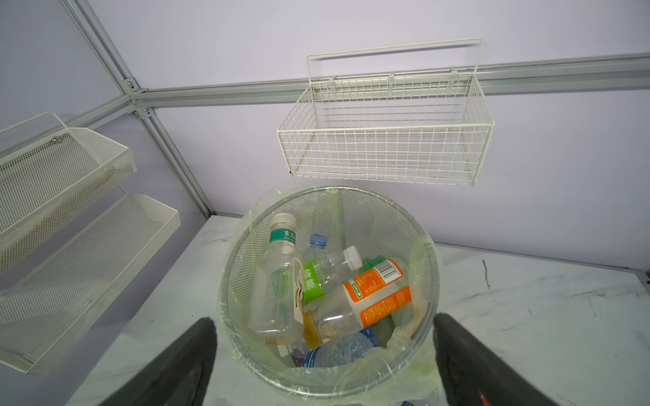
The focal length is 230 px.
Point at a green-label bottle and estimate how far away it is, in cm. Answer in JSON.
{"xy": [313, 278], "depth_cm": 33.1}
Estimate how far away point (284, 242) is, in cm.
32.7
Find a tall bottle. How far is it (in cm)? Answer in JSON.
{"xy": [277, 281], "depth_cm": 28.7}
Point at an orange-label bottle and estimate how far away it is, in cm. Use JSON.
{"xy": [376, 294], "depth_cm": 29.3}
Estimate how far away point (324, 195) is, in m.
0.387
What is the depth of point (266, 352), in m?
0.241
